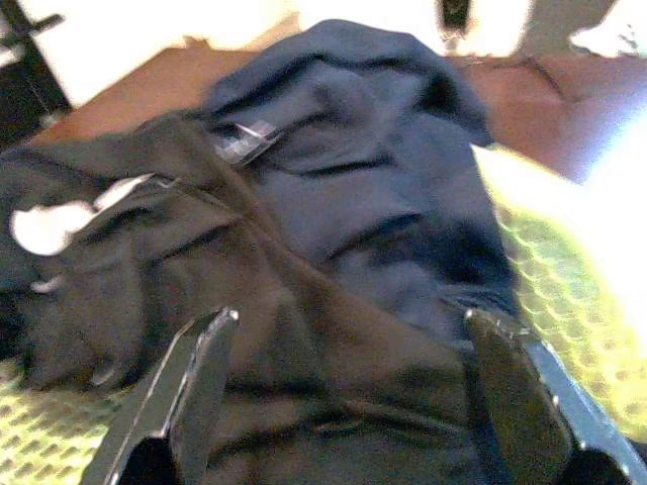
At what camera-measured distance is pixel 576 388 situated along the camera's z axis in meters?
0.074

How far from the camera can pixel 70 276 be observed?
0.194 meters

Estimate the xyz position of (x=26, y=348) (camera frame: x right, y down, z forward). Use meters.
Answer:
(-0.144, 0.051, 0.199)

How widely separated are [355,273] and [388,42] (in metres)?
0.132

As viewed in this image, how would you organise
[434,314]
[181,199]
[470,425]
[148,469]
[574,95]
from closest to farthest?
[148,469], [470,425], [434,314], [181,199], [574,95]

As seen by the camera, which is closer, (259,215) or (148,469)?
(148,469)

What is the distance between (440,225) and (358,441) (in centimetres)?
9.9

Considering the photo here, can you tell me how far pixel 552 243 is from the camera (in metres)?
0.175

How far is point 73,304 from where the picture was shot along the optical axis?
0.192 metres

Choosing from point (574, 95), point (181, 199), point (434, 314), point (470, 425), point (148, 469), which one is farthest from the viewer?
point (574, 95)

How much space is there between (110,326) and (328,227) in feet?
0.357

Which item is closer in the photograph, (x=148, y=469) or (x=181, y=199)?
(x=148, y=469)

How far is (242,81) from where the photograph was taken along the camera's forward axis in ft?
0.717

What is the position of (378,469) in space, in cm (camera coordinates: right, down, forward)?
(1.7, 7.2, 13.0)

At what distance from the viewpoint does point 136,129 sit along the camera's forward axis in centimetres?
23.1

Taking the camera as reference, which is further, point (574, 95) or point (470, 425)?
point (574, 95)

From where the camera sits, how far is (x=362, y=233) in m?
0.170

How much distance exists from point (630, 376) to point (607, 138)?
335 mm

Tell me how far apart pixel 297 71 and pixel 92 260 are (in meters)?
0.137

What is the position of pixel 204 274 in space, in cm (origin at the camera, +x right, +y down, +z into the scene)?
(-5.5, 1.5, 19.0)

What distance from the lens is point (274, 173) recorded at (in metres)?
0.207

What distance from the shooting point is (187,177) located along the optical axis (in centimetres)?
21.2

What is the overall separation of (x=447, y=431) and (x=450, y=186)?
12.0 centimetres
